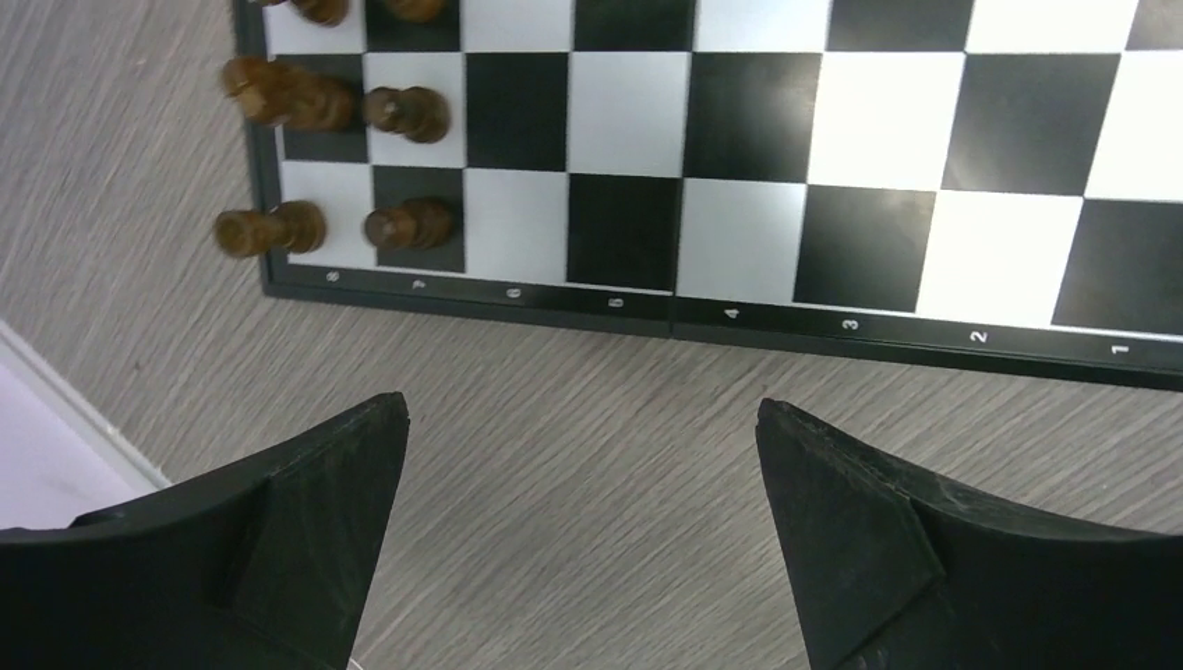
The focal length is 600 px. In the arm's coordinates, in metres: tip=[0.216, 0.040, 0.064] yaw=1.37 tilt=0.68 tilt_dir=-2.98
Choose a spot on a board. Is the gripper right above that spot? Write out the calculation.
Board: at (840, 177)
Where the gripper would land: (625, 355)
Gap right in the image ≈ 0.059 m
Gap up in the image ≈ 0.056 m
Image right, in the arm's axes = (cos(yaw), sin(yaw)) = (cos(1.37), sin(1.37)) = (0.199, 0.980)
Image up, in the arm's axes = (-sin(yaw), cos(yaw)) = (-0.980, 0.199)
Move = gap right × image right + gap up × image up = 0.059 × (0.199, 0.980) + 0.056 × (-0.980, 0.199) = (-0.043, 0.069) m
Target = tip + move = (0.216, 0.040) + (-0.043, 0.069) = (0.173, 0.109) m
Length of the move = √((-0.043)² + 0.069²) = 0.081 m
Lined up (within 0.02 m)? 0.081 ≥ 0.02, so no
